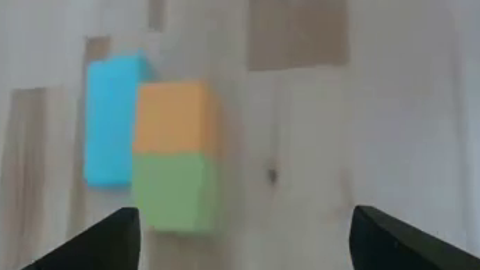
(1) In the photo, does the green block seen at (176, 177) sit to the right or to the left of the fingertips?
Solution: Left.
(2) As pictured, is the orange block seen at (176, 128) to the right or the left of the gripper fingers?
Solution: Left.
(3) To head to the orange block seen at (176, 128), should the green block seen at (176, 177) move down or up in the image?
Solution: Up.
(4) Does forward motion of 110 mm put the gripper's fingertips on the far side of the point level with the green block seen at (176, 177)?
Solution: Yes.
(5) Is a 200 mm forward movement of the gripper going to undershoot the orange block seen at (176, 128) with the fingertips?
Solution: No.
